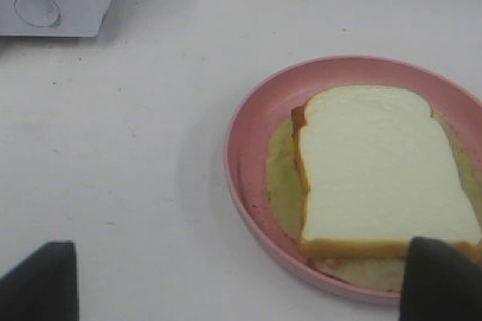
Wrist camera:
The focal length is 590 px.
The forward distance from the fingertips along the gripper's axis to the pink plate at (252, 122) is 32.4 centimetres.
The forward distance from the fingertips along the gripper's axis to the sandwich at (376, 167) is 24.6 centimetres.
